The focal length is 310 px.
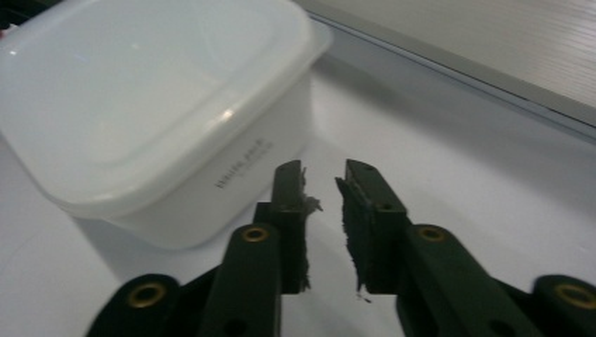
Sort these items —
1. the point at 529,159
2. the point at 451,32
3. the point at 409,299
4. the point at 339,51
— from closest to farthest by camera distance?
the point at 409,299, the point at 529,159, the point at 451,32, the point at 339,51

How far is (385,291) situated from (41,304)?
0.155 m

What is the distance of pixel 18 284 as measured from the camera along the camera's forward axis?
0.476 feet

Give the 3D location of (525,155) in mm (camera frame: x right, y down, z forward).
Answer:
(110, -6, 147)

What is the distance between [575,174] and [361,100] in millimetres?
106

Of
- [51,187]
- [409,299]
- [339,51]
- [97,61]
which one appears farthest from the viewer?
[339,51]

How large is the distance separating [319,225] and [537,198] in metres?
0.098

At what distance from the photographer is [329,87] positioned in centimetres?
18.5

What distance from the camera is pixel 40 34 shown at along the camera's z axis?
5.03 inches

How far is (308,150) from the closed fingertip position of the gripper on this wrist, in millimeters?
54

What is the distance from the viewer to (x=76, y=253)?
15.0 cm

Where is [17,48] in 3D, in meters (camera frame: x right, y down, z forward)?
(-0.115, -0.049, 0.125)

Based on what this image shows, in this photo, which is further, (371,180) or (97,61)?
(97,61)

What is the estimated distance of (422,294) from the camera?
0.061m

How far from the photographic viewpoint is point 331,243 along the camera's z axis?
0.451 feet

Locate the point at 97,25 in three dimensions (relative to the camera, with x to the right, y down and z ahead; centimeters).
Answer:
(-8.4, -6.0, 12.7)

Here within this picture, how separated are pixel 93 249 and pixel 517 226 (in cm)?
19.7

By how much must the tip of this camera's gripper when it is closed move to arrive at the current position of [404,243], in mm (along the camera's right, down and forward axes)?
(17, 12, -39)

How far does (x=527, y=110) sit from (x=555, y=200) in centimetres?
5.0

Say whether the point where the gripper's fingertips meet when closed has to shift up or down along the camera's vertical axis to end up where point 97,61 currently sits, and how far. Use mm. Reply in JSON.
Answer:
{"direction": "up", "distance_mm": 49}

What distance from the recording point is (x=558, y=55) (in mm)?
155

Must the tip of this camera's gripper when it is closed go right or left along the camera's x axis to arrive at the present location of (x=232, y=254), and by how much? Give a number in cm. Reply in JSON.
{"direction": "left", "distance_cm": 2.3}

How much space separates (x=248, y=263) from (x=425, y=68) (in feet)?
0.554

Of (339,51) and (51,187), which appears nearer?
(51,187)

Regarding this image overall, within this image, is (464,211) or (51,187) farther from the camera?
(464,211)

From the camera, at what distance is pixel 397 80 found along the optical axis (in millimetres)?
181

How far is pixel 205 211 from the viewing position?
0.132m
